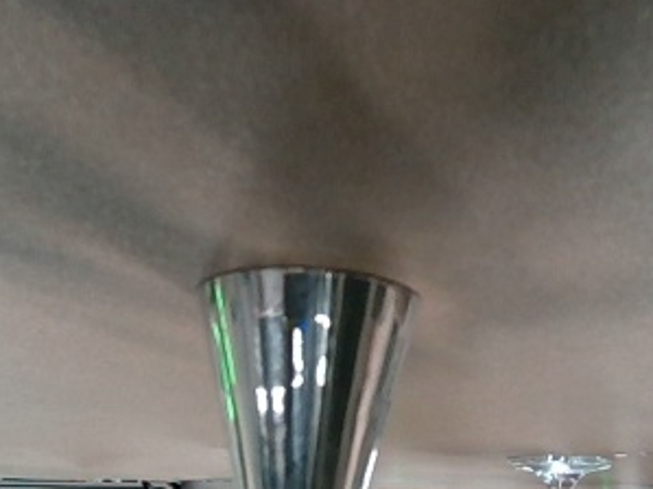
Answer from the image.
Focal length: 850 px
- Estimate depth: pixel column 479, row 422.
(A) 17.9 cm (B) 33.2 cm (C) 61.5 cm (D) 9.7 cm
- B
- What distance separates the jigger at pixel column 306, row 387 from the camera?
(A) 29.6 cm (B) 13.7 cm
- B
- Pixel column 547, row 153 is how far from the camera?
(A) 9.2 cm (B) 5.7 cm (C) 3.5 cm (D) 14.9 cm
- A
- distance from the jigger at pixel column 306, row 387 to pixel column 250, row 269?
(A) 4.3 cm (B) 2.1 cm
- B
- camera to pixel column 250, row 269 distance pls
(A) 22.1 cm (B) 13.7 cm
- B
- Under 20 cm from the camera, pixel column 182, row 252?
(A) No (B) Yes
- B
